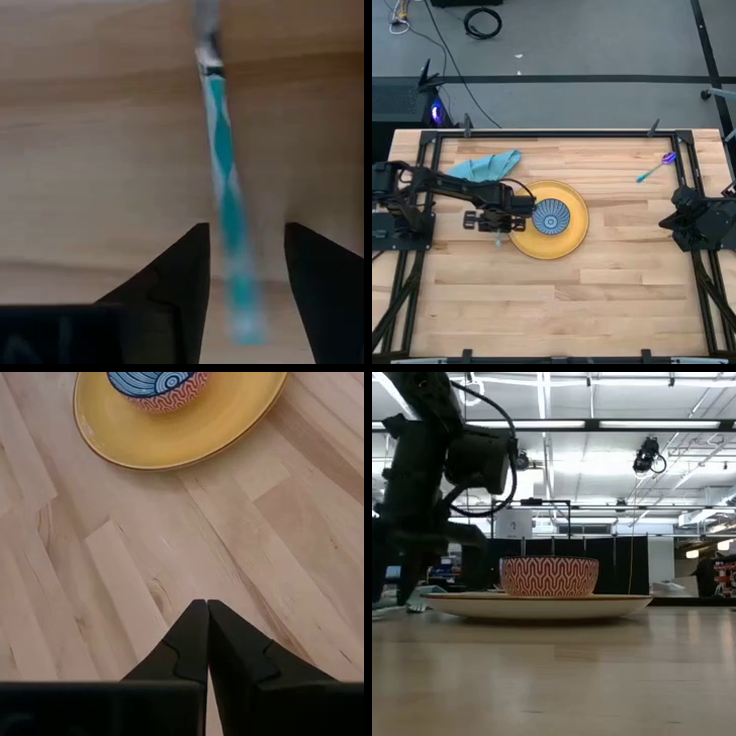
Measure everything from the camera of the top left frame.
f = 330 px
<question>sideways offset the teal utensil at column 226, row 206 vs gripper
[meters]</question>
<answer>0.008 m left.</answer>
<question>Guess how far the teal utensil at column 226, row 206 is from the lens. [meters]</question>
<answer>0.115 m.</answer>
